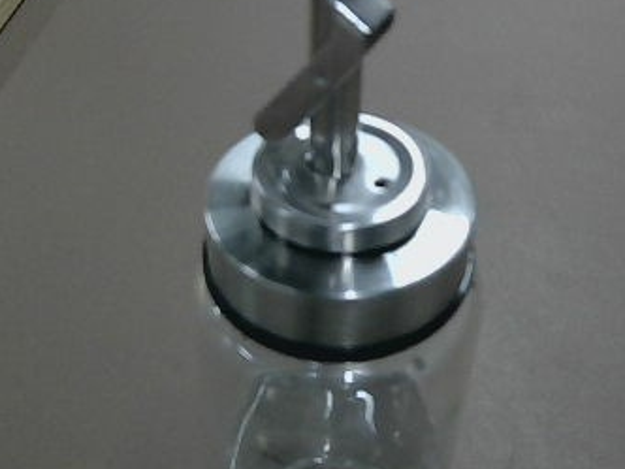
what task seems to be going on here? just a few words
maybe approaching an oil dispenser
The bottle at pixel (336, 326) is how far from the camera?
about 15.8 cm
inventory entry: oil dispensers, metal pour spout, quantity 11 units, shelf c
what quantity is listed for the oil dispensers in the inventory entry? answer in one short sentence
the entry lists 11 units.
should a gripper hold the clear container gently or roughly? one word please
gently
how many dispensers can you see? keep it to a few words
just one
